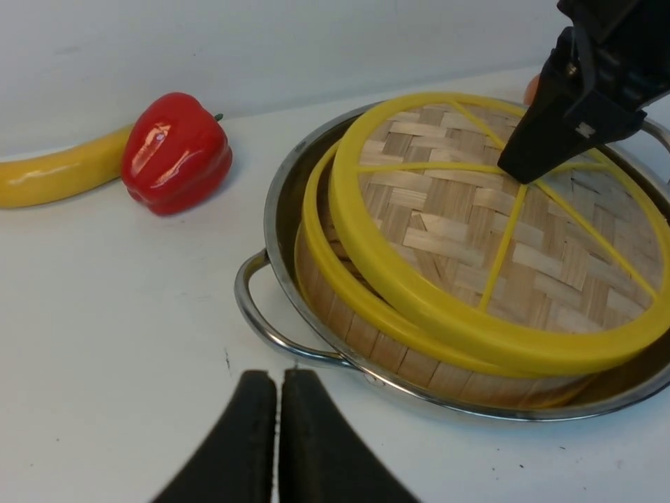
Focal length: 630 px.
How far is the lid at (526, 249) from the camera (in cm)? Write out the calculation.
Actual size ≈ 21.0 cm
Edge pixels: (340, 144), (666, 328)
Size in the image = √((666 - 340)² + (328 - 144)²) = 374 px
Depth = focal length · actual size / size in the image = 630 · 21.0 / 374 = 35.4 cm
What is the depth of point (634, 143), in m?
0.58
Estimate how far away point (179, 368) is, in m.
0.42
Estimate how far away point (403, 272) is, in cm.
33.5
